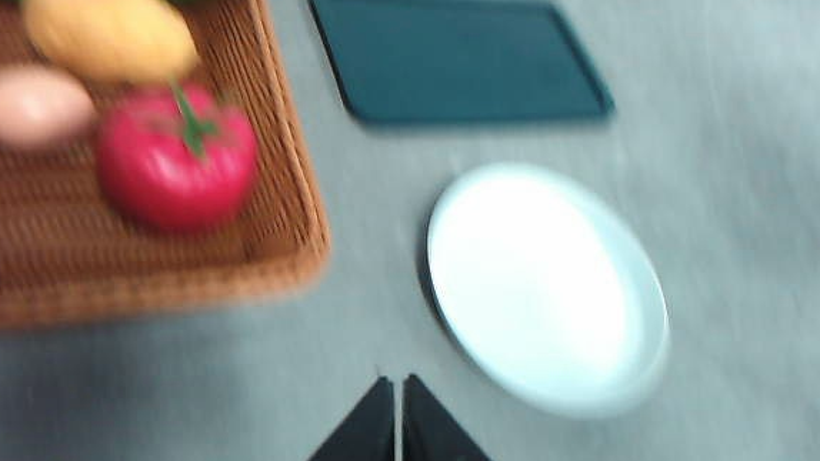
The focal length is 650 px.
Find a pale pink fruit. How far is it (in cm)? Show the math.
Location: (30, 109)
Endpoints: (17, 66), (44, 148)
Span in the image = √((44 − 17)² + (148 − 66)²) = 86 px
True span ≈ 4.5 cm
Distance = focal length × true span ÷ span in the image = 650 × 4.5 ÷ 86 = 34.0 cm
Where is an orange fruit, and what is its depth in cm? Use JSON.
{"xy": [107, 23], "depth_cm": 36.6}
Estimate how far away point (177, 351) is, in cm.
35.4
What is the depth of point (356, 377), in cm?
38.3
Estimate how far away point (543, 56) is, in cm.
61.5
